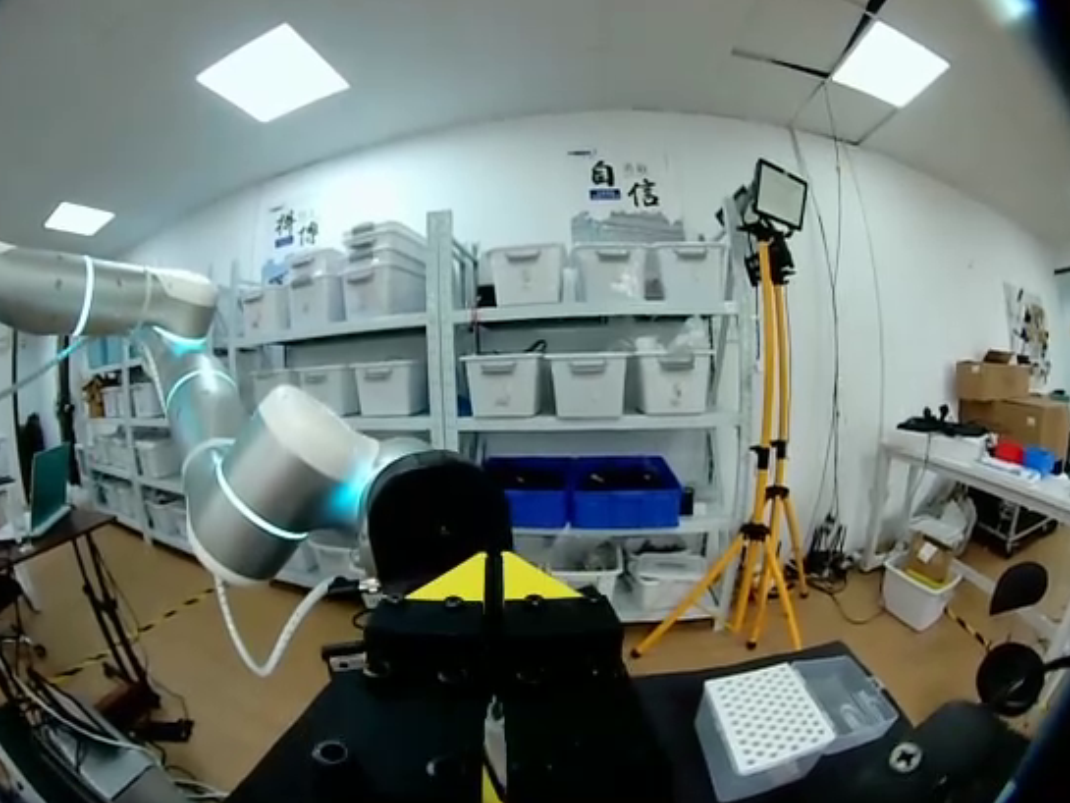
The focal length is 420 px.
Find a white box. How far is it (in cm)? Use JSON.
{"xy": [588, 379], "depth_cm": 141.1}
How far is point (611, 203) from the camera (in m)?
1.909
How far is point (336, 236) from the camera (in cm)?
222.2
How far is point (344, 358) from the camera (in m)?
2.174
